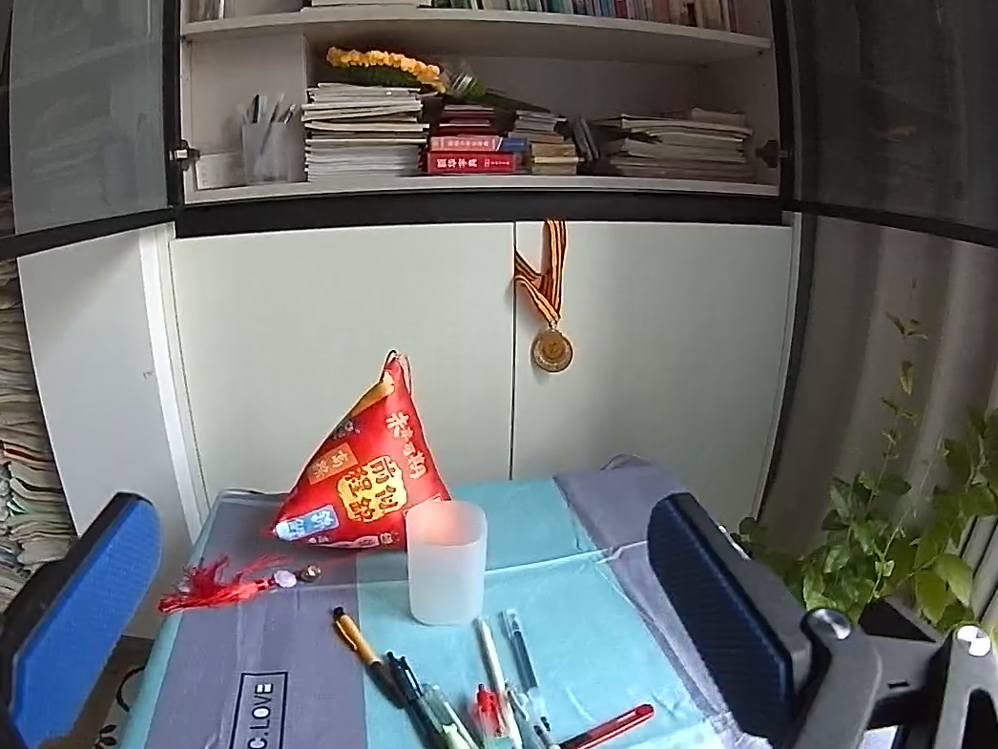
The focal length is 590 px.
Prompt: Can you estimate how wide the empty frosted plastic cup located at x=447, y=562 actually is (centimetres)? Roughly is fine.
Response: About 7 cm

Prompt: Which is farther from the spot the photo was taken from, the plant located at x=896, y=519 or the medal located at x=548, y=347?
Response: The medal

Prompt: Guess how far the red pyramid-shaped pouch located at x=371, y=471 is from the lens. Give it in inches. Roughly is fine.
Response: About 21 in

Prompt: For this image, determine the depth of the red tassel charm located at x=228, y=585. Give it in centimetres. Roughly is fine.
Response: About 51 cm

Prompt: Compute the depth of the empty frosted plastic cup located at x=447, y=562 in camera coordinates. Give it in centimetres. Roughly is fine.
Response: About 45 cm

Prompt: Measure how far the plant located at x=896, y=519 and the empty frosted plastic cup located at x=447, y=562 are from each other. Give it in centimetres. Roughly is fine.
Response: About 63 cm

